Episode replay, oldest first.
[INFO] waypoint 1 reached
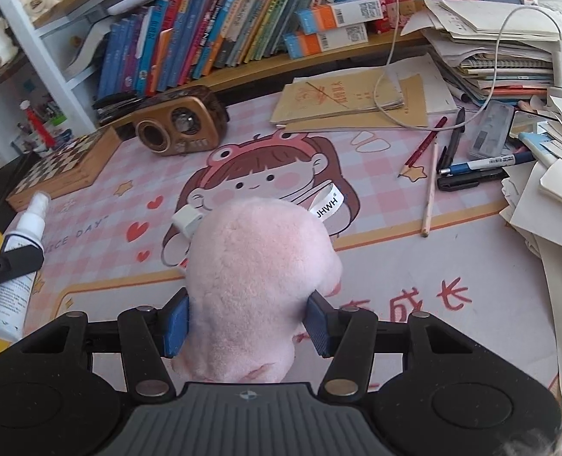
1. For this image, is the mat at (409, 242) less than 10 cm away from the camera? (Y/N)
N
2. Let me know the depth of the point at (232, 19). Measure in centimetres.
Estimated at 50.8 cm.
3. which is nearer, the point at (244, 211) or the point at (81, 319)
The point at (81, 319) is in front.
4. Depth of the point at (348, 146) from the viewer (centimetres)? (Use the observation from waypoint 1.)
About 36.0 cm from the camera.
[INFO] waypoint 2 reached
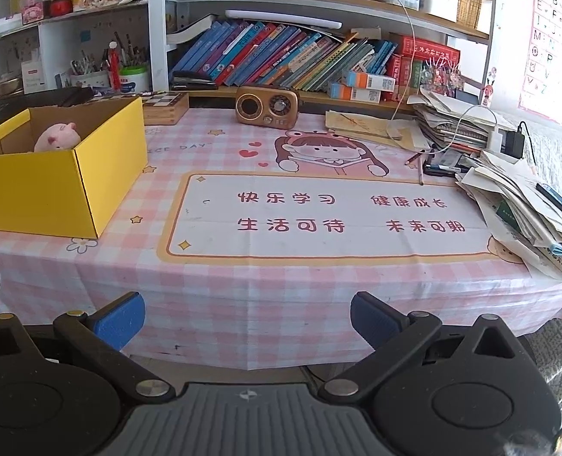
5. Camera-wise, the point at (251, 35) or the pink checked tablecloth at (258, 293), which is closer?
The pink checked tablecloth at (258, 293) is nearer.
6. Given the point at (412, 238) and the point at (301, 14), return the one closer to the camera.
The point at (412, 238).
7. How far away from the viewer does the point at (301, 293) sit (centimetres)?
It's 33.8 cm away.
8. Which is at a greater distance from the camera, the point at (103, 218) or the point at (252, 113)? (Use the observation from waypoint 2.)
The point at (252, 113).
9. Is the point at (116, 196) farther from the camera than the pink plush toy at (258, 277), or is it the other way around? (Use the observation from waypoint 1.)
The point at (116, 196) lies farther out.
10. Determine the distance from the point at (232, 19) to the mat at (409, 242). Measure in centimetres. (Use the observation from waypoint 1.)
Roughly 51.5 cm.
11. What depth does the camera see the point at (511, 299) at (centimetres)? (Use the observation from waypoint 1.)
It's 18.6 cm away.
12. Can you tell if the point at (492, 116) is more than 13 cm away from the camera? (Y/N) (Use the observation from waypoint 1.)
Y
